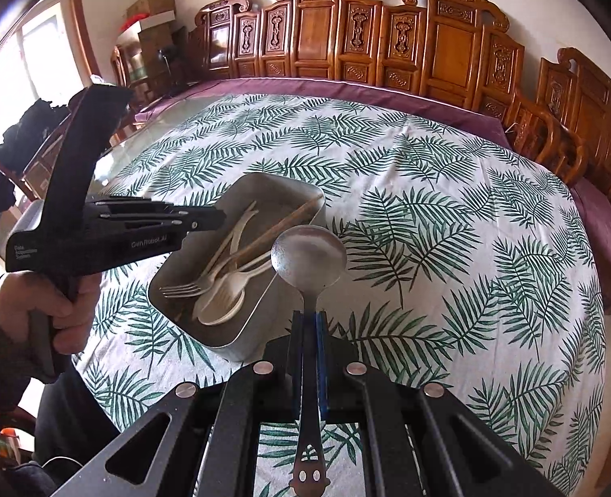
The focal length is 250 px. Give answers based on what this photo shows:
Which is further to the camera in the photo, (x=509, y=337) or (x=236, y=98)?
(x=236, y=98)

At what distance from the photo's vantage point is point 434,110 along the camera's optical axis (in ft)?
2.639

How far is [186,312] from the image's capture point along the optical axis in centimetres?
25.8

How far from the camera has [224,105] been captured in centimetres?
65.3

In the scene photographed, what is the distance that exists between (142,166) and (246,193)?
379 mm

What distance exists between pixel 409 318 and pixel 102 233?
268 mm

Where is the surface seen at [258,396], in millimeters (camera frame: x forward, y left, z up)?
(67, 15, -46)

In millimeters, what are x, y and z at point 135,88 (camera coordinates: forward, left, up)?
(1125, 1158, 1104)

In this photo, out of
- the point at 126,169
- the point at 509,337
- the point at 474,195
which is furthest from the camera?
the point at 126,169

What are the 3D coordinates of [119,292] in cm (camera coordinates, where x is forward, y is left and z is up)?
(28.1, 26.9, -6.0)

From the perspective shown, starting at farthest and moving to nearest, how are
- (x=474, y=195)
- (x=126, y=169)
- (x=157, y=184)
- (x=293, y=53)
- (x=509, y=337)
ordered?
1. (x=293, y=53)
2. (x=126, y=169)
3. (x=157, y=184)
4. (x=474, y=195)
5. (x=509, y=337)

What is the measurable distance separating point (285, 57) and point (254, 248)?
1.380 meters

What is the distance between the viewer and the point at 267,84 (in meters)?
1.095

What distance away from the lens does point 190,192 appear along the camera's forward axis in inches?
15.43

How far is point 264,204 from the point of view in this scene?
34.3cm

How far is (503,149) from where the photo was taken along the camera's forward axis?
17.22 inches

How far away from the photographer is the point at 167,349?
0.233m

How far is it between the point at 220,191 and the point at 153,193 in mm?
157

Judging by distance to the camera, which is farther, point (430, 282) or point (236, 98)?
point (236, 98)

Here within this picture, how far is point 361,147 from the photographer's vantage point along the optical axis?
42.9 cm

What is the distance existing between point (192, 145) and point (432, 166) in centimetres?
51.4

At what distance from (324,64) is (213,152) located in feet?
3.344
